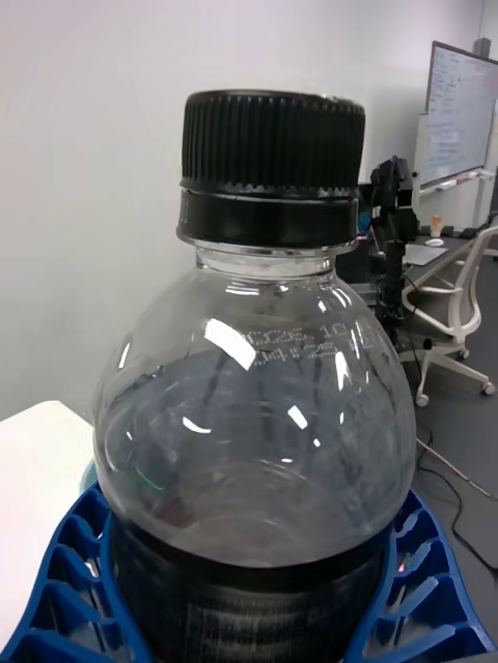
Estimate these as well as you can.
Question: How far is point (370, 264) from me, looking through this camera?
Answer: 1.95 meters

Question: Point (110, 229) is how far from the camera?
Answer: 1.54 meters

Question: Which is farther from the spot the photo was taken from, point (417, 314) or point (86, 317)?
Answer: point (417, 314)

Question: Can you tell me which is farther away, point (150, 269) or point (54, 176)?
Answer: point (150, 269)

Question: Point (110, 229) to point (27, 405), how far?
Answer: 0.72 meters

